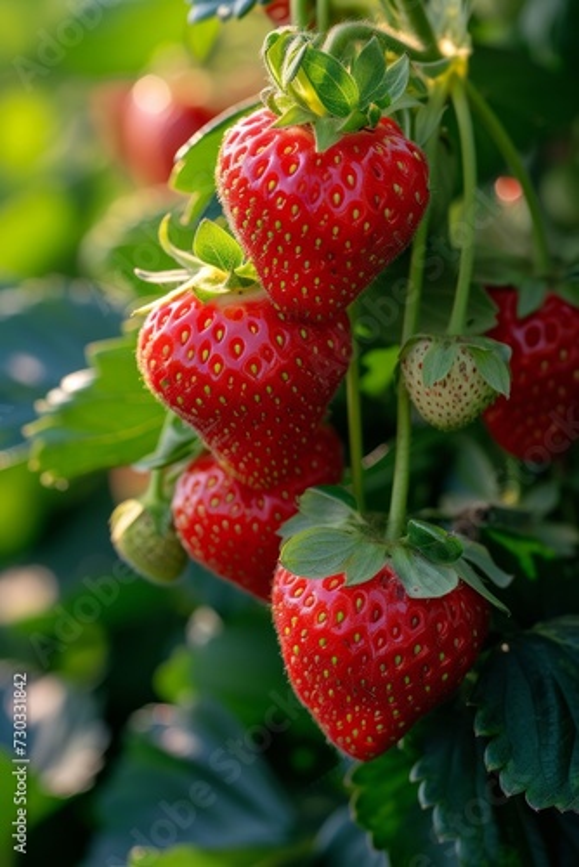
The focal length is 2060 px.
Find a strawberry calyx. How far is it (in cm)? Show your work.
Location: (371, 550)
Edge pixels: (283, 526), (510, 580)
Size in pixels = sqrt((510 - 283)**2 + (580 - 526)**2) = 233 px
Real size ~ 4.1 cm
Depth = focal length * real size / size in pixels = 2060 * 4.1 / 233 = 36.2 cm
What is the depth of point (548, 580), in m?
0.421
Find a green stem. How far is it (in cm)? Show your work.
Location: (408, 333)
Edge pixels: (394, 538), (435, 87)
Size in pixels = sqrt((435 - 394)**2 + (538 - 87)**2) = 453 px
Real size ~ 8.2 cm
Depth = focal length * real size / size in pixels = 2060 * 8.2 / 453 = 37.3 cm
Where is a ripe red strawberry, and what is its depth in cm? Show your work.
Location: (373, 652)
Edge pixels: (281, 651), (475, 656)
Size in pixels = sqrt((475 - 281)**2 + (656 - 651)**2) = 194 px
Real size ~ 3.5 cm
Depth = focal length * real size / size in pixels = 2060 * 3.5 / 194 = 37.2 cm
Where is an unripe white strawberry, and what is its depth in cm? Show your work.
Location: (453, 378)
Edge pixels: (404, 378), (507, 377)
Size in pixels = sqrt((507 - 404)**2 + (378 - 377)**2) = 103 px
Real size ~ 1.8 cm
Depth = focal length * real size / size in pixels = 2060 * 1.8 / 103 = 36.0 cm
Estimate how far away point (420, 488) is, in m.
0.490
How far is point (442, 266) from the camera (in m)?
0.402
